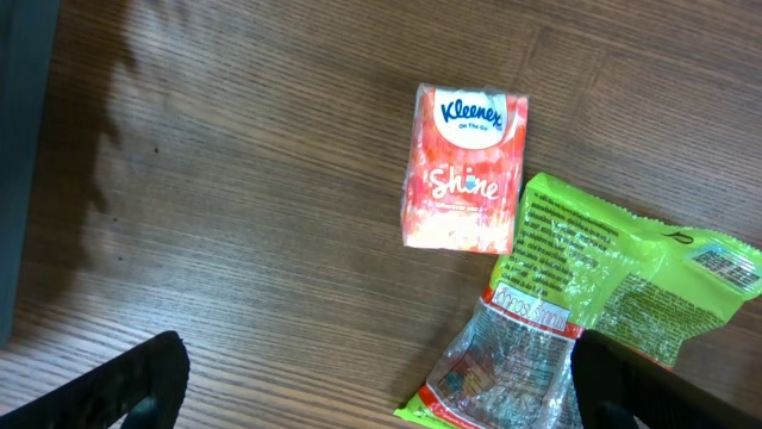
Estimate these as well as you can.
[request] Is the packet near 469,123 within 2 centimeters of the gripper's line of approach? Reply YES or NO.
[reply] NO
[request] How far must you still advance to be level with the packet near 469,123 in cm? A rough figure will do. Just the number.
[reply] 10
